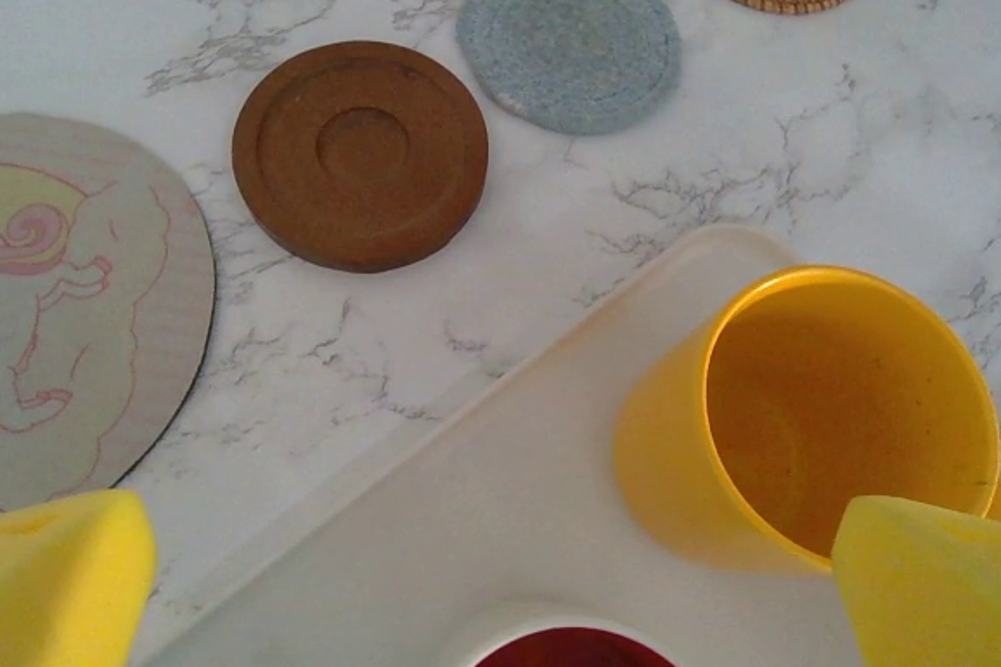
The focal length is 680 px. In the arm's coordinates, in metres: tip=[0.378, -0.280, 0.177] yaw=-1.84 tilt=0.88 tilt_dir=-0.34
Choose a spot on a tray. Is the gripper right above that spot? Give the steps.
Tray: at (501, 511)
Where the gripper would land: (452, 558)
Error right in the picture ≈ 0.018 m
Error up in the picture ≈ 0.016 m
Picture right, in the arm's axes = (cos(yaw), sin(yaw)) = (cos(-1.84), sin(-1.84)) = (-0.266, -0.964)
Picture up, in the arm's axes = (-sin(yaw), cos(yaw)) = (0.964, -0.266)
Move = error right · picture right + error up · picture up = 0.018 · (-0.266, -0.964) + 0.016 · (0.964, -0.266) = (0.011, -0.022) m
Target = tip + move = (0.378, -0.280) + (0.011, -0.022) = (0.389, -0.302) m
Length of the move = √(0.011² + (-0.022)²) = 0.025 m
Lined up (within 0.02 m)? 0.025 ≥ 0.02, so no
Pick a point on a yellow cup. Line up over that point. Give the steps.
Yellow cup: at (825, 390)
Where the gripper would land: (452, 558)
Error right in the picture ≈ 0.126 m
Error up in the picture ≈ 0.055 m
Picture right, in the arm's axes = (cos(yaw), sin(yaw)) = (cos(-1.84), sin(-1.84)) = (-0.266, -0.964)
Picture up, in the arm's axes = (-sin(yaw), cos(yaw)) = (0.964, -0.266)
Move = error right · picture right + error up · picture up = 0.126 · (-0.266, -0.964) + 0.055 · (0.964, -0.266) = (0.020, -0.136) m
Target = tip + move = (0.378, -0.280) + (0.020, -0.136) = (0.398, -0.416) m
Length of the move = √(0.020² + (-0.136)²) = 0.137 m
Lined up to begin with (within 0.02 m)? 0.137 ≥ 0.02, so no
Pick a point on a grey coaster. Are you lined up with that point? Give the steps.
Grey coaster: at (567, 37)
Where the gripper would land: (452, 558)
Error right in the picture ≈ 0.047 m
Error up in the picture ≈ 0.237 m
Picture right, in the arm's axes = (cos(yaw), sin(yaw)) = (cos(-1.84), sin(-1.84)) = (-0.266, -0.964)
Picture up, in the arm's axes = (-sin(yaw), cos(yaw)) = (0.964, -0.266)
Move = error right · picture right + error up · picture up = 0.047 · (-0.266, -0.964) + 0.237 · (0.964, -0.266) = (0.216, -0.108) m
Target = tip + move = (0.378, -0.280) + (0.216, -0.108) = (0.594, -0.388) m
Length of the move = √(0.216² + (-0.108)²) = 0.241 m
Lined up (within 0.02 m)? 0.241 ≥ 0.02, so no
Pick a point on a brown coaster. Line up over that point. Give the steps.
Brown coaster: at (359, 141)
Where the gripper would land: (452, 558)
Error right in the picture ≈ -0.046 m
Error up in the picture ≈ 0.170 m
Picture right, in the arm's axes = (cos(yaw), sin(yaw)) = (cos(-1.84), sin(-1.84)) = (-0.266, -0.964)
Picture up, in the arm's axes = (-sin(yaw), cos(yaw)) = (0.964, -0.266)
Move = error right · picture right + error up · picture up = -0.046 · (-0.266, -0.964) + 0.170 · (0.964, -0.266) = (0.176, -0.001) m
Target = tip + move = (0.378, -0.280) + (0.176, -0.001) = (0.554, -0.281) m
Length of the move = √(0.176² + (-0.001)²) = 0.176 m
Lined up to begin with (within 0.02 m)? 0.176 ≥ 0.02, so no
